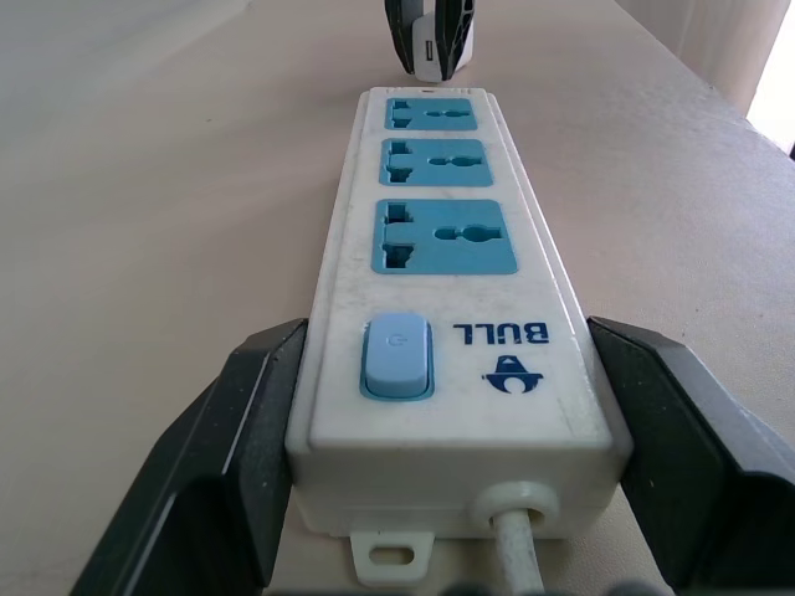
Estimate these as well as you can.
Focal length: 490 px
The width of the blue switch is 1.1 cm.
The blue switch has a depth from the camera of 8.1 cm.
